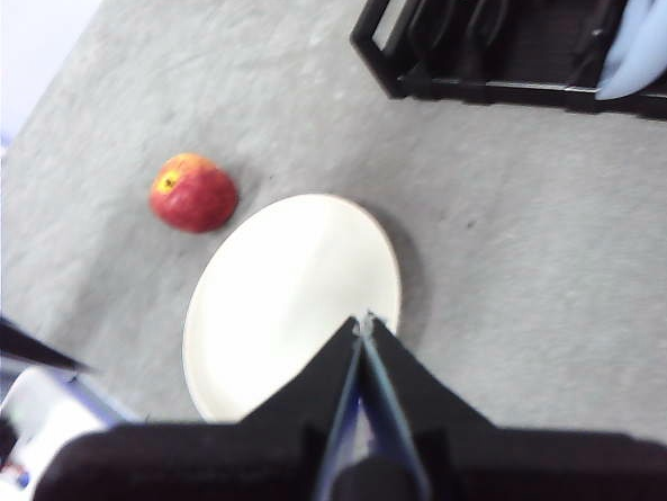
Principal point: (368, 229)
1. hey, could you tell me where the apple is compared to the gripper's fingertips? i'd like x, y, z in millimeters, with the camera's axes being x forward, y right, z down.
(326, -158, -56)
